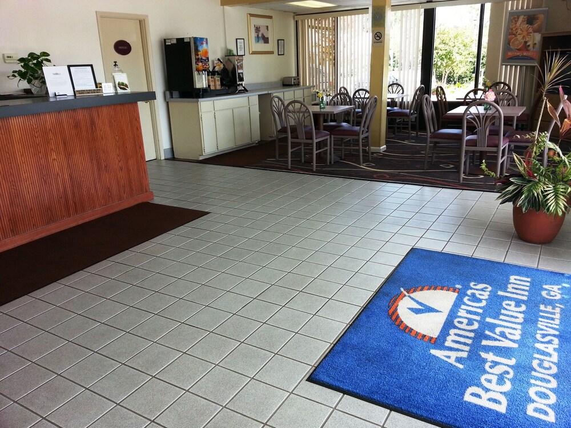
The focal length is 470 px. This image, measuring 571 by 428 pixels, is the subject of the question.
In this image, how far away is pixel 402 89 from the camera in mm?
9078

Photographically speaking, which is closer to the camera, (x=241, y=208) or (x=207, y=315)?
(x=207, y=315)

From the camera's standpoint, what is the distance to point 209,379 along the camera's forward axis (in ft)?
7.18

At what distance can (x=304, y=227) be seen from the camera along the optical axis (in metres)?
4.16

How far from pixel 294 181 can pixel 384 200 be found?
4.34ft

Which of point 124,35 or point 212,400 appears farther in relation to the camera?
point 124,35

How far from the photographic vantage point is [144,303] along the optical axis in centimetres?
292

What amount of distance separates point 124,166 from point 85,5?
2.47 meters

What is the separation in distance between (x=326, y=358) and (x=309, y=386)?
0.71 feet

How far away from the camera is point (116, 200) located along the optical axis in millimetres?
4863

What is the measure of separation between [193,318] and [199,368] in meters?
0.49

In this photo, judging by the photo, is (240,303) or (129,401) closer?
(129,401)

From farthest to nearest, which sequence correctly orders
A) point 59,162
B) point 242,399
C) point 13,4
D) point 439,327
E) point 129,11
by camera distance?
point 129,11, point 13,4, point 59,162, point 439,327, point 242,399

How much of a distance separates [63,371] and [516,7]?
884 centimetres

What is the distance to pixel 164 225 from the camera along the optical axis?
4355mm

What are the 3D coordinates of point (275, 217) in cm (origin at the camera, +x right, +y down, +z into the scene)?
(-10, 4, 447)

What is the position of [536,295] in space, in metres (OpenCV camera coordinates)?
(1.51, 0.49, 2.81)

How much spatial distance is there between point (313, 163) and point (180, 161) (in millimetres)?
2315

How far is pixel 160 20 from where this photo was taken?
695cm

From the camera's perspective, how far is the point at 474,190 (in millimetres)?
5109

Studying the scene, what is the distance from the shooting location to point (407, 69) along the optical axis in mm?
9227

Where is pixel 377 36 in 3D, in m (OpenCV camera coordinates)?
(1.36, -2.64, 6.94)

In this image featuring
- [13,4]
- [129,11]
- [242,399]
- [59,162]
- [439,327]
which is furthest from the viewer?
[129,11]
